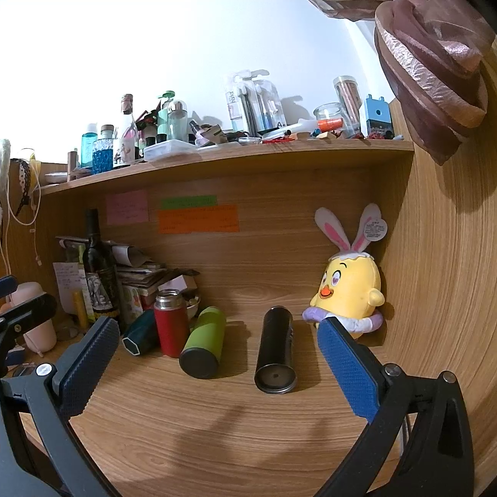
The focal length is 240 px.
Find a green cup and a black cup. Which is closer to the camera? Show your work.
Green cup: pixel (204, 343), depth: about 36.3 cm
Black cup: pixel (275, 351), depth: about 32.7 cm
Comparison: 32.7 < 36.3
Answer: black cup
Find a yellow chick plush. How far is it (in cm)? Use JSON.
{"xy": [350, 294], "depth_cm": 36.6}
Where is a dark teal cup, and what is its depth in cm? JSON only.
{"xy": [141, 336], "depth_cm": 41.7}
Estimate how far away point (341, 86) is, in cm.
35.3
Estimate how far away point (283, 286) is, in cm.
55.3
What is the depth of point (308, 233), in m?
0.511
